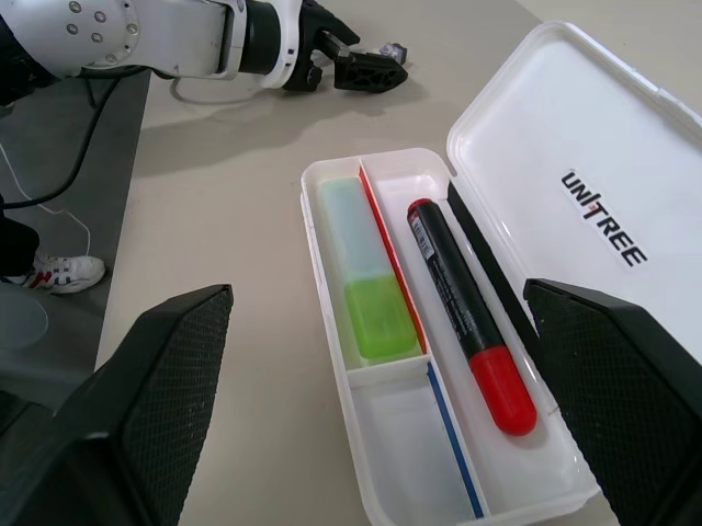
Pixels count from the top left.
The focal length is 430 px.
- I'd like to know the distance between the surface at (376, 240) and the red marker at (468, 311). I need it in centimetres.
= 6.1
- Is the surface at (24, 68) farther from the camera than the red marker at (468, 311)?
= yes
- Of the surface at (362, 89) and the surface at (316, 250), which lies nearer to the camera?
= surface at (316, 250)
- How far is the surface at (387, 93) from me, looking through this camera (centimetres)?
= 36.1
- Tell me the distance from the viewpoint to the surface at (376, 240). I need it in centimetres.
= 23.0
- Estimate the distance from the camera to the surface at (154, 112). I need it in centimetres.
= 35.2
